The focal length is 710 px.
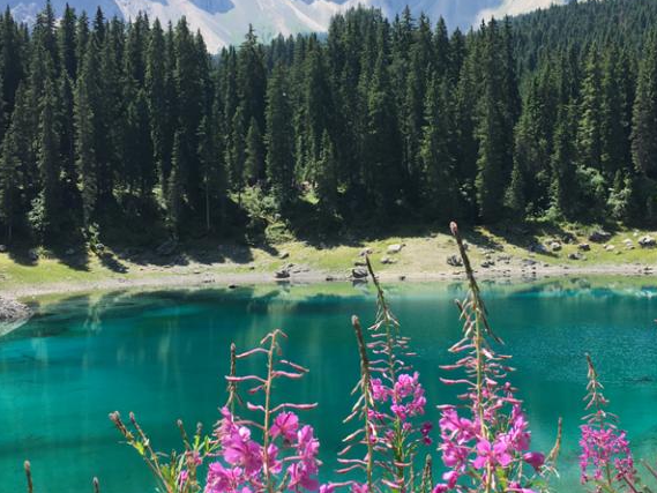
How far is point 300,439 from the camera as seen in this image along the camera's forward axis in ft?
8.77

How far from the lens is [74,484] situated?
21.3 metres

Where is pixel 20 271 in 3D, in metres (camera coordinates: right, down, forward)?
(-26.49, 2.11, 64.76)

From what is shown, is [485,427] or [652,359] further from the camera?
[652,359]

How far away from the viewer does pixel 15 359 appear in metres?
39.2

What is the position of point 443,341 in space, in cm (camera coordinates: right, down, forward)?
(643, 524, 3908)

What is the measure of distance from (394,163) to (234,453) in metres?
75.1

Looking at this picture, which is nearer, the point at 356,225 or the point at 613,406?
the point at 613,406

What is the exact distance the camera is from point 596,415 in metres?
4.43

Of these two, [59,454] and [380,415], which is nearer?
[380,415]

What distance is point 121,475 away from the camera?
2194cm

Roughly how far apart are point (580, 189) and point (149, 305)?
150 ft

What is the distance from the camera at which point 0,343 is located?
142 feet

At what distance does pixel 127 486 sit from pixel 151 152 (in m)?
63.5

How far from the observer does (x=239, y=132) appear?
80939 millimetres

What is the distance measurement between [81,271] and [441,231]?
111ft

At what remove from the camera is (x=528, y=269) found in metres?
64.7

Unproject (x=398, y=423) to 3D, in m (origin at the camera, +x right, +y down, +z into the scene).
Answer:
(0.37, 0.92, 3.72)

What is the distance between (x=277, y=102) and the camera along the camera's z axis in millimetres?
78214

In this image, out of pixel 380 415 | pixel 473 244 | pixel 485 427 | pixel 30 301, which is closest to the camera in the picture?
pixel 485 427

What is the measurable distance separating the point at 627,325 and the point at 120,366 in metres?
29.0

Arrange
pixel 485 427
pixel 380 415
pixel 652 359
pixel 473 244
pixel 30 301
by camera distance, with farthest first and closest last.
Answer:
1. pixel 473 244
2. pixel 30 301
3. pixel 652 359
4. pixel 380 415
5. pixel 485 427

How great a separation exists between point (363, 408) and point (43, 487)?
20802 mm
